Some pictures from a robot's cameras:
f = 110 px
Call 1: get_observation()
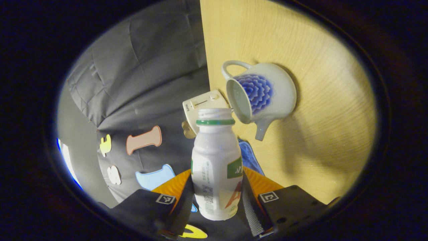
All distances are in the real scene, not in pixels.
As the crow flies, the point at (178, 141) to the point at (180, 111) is 8.1 inches.
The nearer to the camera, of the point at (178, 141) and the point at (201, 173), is the point at (201, 173).
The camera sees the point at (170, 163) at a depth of 18.6 inches.
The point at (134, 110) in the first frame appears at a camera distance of 24.3 inches.
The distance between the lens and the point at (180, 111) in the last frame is 24.0 inches.
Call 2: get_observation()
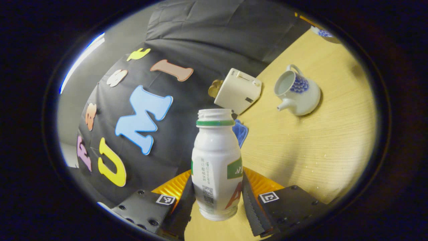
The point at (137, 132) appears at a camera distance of 17.6 inches.
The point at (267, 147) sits 9.2 inches from the camera.
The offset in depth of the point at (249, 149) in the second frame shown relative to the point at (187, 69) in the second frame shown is -10.7 inches.
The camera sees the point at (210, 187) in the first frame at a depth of 3.4 inches.
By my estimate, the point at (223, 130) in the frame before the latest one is 3.7 inches from the camera.
